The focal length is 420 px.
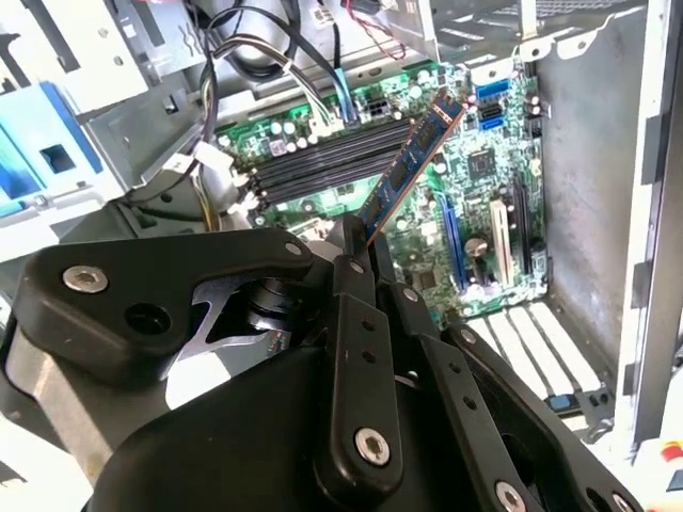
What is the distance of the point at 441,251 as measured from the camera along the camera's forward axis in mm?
385

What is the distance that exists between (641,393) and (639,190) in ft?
0.469

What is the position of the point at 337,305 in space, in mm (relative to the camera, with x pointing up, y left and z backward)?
(-11, 1, -94)

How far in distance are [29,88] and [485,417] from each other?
7.62 inches

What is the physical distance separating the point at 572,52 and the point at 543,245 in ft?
0.774

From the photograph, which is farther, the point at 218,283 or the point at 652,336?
the point at 652,336

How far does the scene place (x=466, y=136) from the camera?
33.1 centimetres

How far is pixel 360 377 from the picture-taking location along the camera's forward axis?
7.5cm

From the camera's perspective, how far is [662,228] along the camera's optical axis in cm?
20.2

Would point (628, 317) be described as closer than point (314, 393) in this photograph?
No

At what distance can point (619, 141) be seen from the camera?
24.0cm

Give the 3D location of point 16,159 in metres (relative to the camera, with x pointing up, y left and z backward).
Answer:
(0.040, 0.136, -0.175)

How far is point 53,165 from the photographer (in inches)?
7.10

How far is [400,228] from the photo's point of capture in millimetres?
366

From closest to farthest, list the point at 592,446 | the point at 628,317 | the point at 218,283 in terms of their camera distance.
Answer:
the point at 218,283
the point at 628,317
the point at 592,446

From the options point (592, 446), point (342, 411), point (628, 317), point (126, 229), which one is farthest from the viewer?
point (126, 229)

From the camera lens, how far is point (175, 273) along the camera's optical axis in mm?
82

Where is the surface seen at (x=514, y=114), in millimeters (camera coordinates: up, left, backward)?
(108, -134, -323)

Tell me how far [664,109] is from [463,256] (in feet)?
0.736

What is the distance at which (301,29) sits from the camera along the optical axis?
0.975 feet

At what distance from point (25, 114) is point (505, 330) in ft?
1.285

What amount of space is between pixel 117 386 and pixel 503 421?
0.267 ft

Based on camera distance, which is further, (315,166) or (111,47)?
(315,166)
